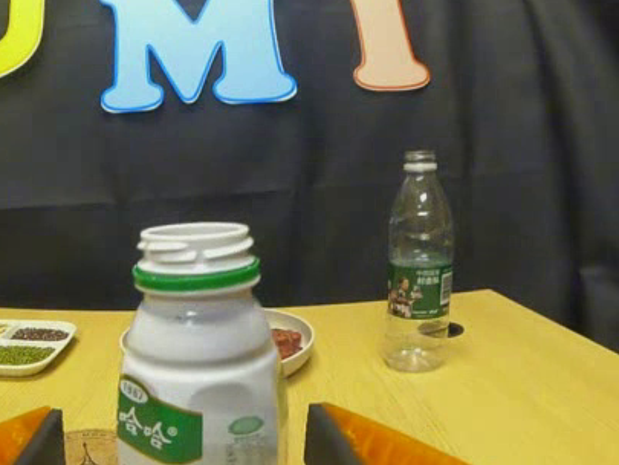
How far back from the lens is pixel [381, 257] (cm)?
Roughly 90.5 centimeters.
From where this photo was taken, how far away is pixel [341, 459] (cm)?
Roughly 11.8 centimeters.
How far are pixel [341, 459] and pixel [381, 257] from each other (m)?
Roughly 0.795 meters.
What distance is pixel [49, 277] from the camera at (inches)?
Roughly 29.9 inches.
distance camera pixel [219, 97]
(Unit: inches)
Roughly 32.0 inches.
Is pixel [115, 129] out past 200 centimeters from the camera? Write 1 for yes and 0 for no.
0
